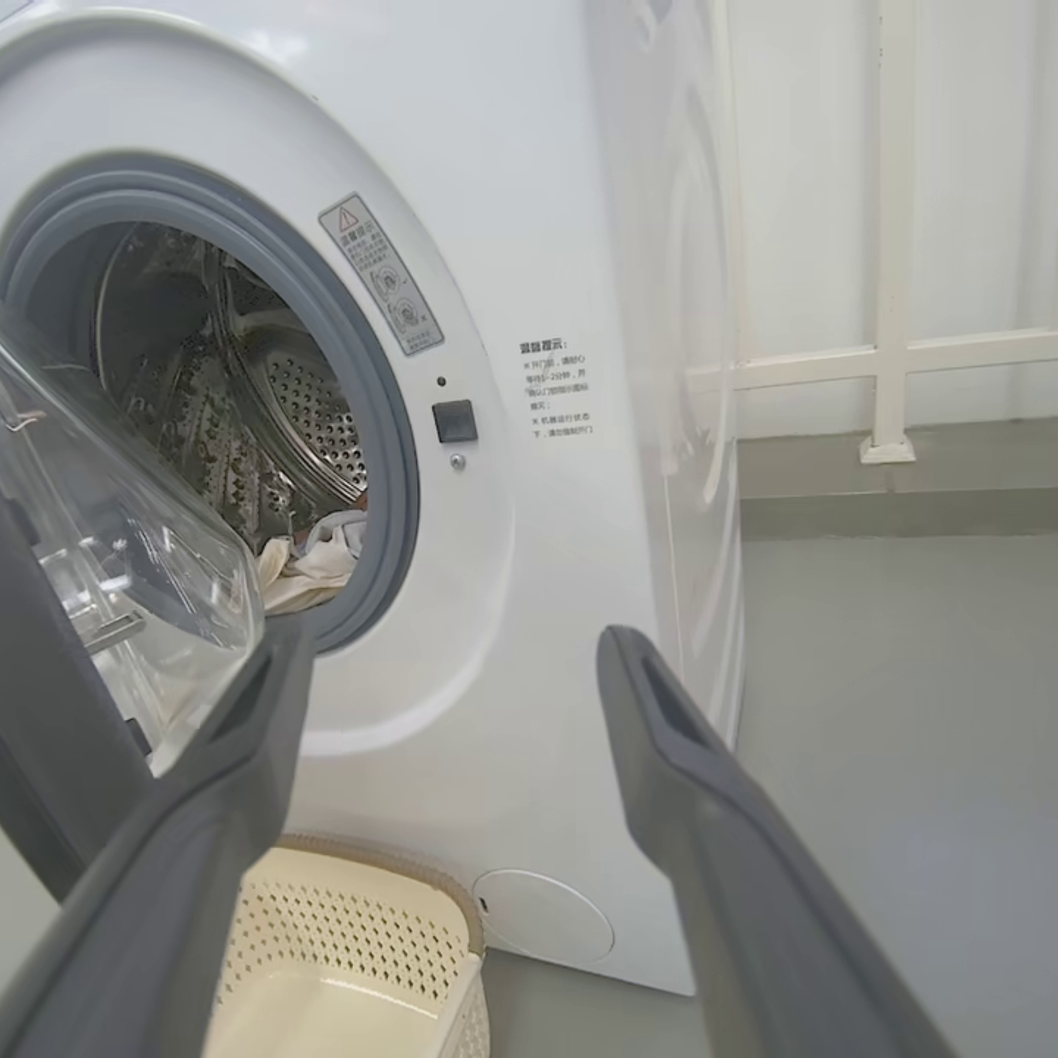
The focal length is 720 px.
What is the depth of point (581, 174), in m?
0.289
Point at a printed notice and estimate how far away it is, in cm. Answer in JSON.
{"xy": [556, 376], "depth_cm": 33.6}
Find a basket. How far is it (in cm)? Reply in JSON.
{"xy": [353, 949], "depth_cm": 62.9}
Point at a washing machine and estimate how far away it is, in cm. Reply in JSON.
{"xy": [406, 181], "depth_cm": 31.9}
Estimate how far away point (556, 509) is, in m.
0.370
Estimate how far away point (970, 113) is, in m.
0.949
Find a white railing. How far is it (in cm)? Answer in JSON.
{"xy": [791, 369], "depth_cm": 115.4}
